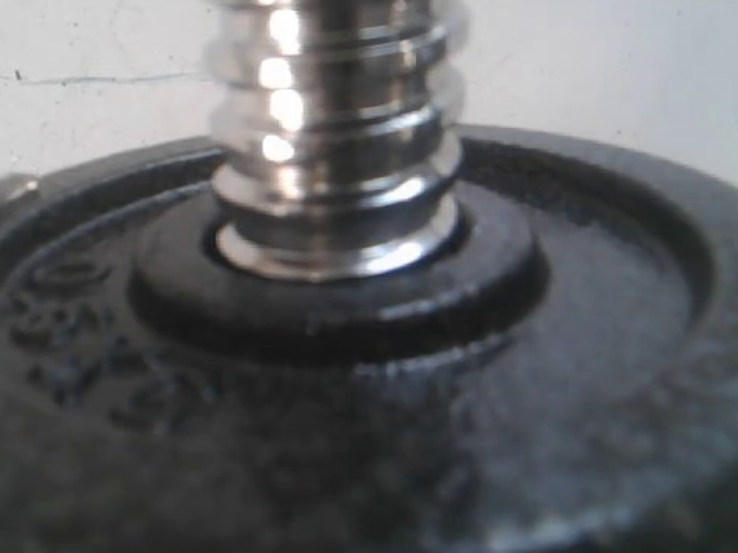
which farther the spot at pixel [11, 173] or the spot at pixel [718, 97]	spot at pixel [718, 97]
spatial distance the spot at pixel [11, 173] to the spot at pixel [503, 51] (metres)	0.115
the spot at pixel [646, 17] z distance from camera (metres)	0.181
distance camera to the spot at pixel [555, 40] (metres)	0.178
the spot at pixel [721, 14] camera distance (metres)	0.184
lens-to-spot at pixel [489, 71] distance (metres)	0.177
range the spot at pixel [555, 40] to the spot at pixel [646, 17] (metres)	0.023
